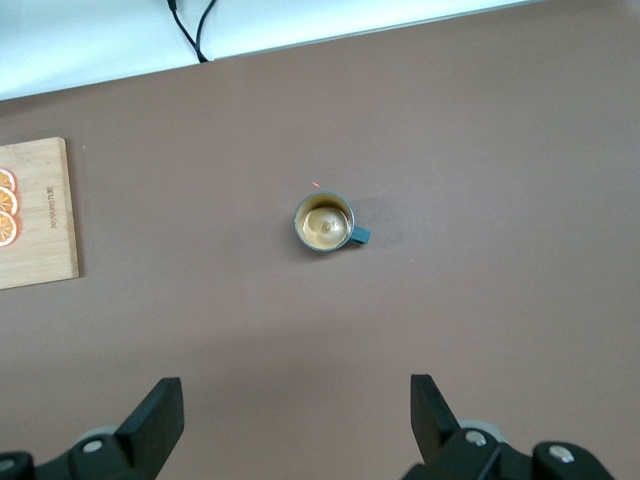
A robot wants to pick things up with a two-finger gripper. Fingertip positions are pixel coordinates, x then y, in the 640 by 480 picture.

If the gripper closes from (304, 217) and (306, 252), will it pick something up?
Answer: No

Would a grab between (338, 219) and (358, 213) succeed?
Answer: Yes

